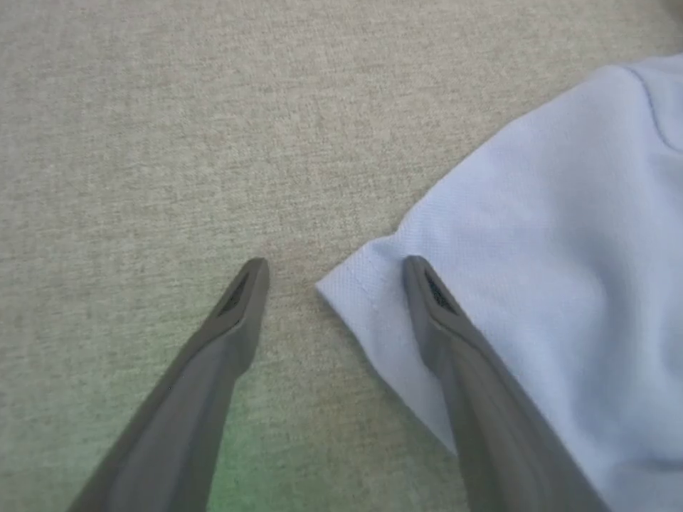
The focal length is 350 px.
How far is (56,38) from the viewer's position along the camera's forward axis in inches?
4.52

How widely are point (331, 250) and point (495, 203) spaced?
0.053 meters

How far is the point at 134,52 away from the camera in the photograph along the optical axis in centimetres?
11.4

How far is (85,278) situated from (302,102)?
0.084 meters

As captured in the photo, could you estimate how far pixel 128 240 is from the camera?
0.096 m

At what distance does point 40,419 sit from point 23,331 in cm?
2.3

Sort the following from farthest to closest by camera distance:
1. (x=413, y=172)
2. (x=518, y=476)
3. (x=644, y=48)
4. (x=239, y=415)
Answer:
(x=644, y=48)
(x=413, y=172)
(x=239, y=415)
(x=518, y=476)

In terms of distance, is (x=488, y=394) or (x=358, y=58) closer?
(x=488, y=394)

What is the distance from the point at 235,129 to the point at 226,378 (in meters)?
0.075

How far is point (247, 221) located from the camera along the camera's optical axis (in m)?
0.099

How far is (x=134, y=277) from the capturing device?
0.093m

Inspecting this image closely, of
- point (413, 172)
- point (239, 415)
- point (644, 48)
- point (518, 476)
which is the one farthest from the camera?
point (644, 48)

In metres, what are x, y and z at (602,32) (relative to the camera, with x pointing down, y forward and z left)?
(-0.087, 0.131, -0.101)

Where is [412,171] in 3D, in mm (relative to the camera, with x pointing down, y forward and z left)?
(-26, 108, -22)

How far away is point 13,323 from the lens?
0.287 feet

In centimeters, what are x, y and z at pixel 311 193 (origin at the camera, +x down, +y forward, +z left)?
(-1.9, 10.3, 0.9)

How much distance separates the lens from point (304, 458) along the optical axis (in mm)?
86

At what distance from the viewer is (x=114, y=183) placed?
100 mm

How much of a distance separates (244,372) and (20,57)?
13.7cm

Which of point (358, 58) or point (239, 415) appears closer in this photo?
point (239, 415)

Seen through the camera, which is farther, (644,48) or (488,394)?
(644,48)

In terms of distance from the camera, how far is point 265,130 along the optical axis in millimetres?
108

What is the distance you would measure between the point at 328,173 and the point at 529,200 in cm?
6.3
